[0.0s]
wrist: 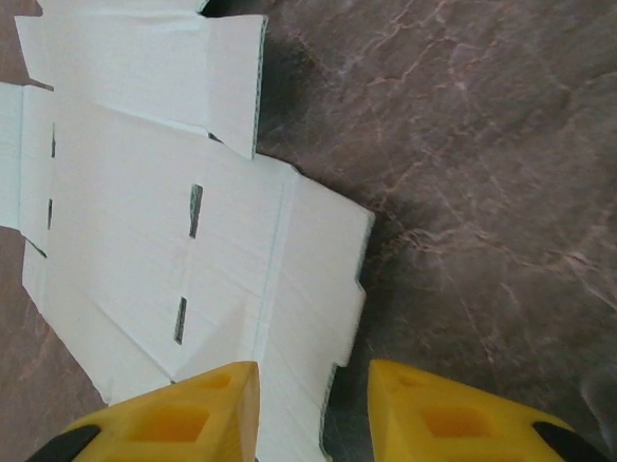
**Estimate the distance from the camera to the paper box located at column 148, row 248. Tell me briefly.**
About 17.9cm from the camera.

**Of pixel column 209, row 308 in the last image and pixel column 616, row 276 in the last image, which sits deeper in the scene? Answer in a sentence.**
Pixel column 209, row 308 in the last image is deeper.

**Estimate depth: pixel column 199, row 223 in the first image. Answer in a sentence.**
It's about 15.4cm away.

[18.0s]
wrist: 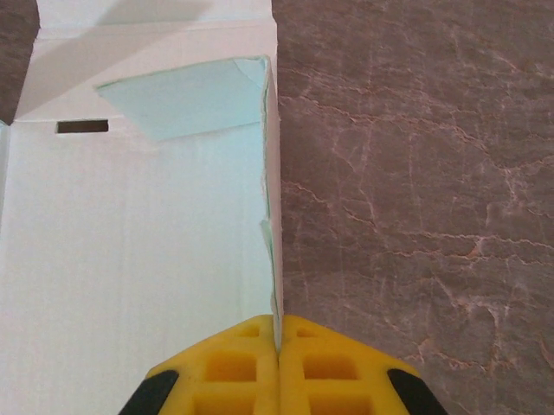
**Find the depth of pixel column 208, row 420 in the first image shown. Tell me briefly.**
Somewhere near 6.7cm.

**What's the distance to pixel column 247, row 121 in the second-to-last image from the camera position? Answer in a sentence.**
I'd say 11.3cm.

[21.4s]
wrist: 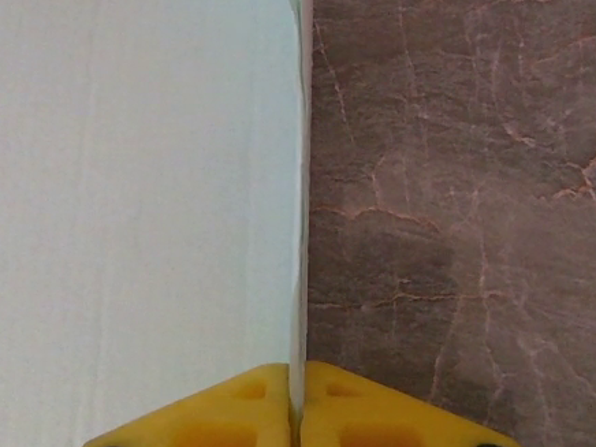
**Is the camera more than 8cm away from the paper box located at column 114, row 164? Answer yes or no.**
yes

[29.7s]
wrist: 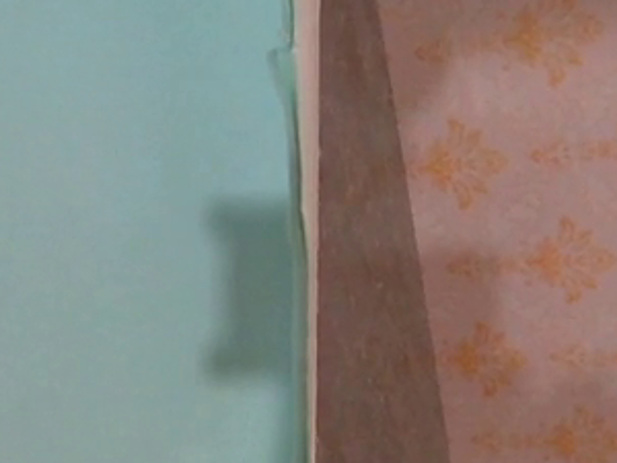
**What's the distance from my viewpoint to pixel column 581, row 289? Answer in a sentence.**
That's 52.0cm.

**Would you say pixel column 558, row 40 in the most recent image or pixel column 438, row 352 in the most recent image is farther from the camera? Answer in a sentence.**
Pixel column 438, row 352 in the most recent image is further away.

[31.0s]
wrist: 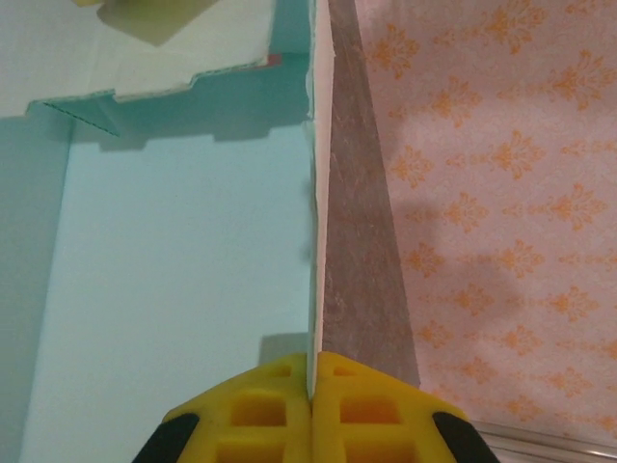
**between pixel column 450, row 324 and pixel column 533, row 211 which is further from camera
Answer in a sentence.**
Pixel column 450, row 324 is farther.

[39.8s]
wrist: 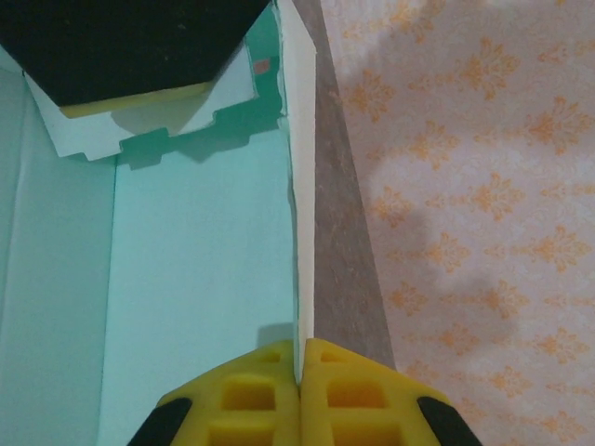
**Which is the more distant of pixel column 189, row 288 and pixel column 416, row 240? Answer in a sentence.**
Pixel column 416, row 240 is deeper.

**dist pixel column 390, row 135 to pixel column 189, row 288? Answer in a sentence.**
I get 35.2cm.

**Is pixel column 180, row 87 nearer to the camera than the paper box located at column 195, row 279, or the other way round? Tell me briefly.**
Going with pixel column 180, row 87.

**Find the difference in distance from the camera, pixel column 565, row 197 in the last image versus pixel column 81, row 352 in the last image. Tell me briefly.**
Something like 24.3cm.

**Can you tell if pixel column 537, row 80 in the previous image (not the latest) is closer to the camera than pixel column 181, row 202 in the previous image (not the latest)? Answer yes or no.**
no

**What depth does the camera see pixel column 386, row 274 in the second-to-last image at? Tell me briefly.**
Somewhere near 50.0cm.

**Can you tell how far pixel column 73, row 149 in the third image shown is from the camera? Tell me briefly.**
About 12.6cm from the camera.

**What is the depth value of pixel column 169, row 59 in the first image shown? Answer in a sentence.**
The camera is 15.1cm from pixel column 169, row 59 in the first image shown.

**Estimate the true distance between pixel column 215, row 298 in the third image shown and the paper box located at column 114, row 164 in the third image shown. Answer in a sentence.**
It's about 4.0cm.

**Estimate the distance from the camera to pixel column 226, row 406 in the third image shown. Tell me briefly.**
7.6cm.

